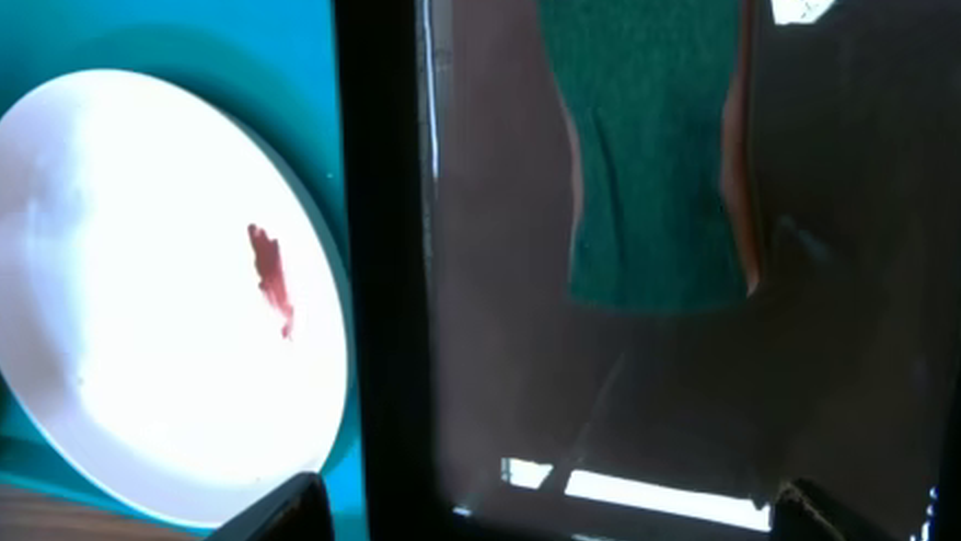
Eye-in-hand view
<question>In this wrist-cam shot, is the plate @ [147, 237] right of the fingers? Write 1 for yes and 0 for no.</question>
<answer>0</answer>
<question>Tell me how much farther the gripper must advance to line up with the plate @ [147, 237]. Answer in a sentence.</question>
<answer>To be level with the plate @ [147, 237], the gripper must still advance 19.3cm.</answer>
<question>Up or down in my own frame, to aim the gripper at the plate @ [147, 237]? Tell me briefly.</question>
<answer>Move the gripper down.</answer>
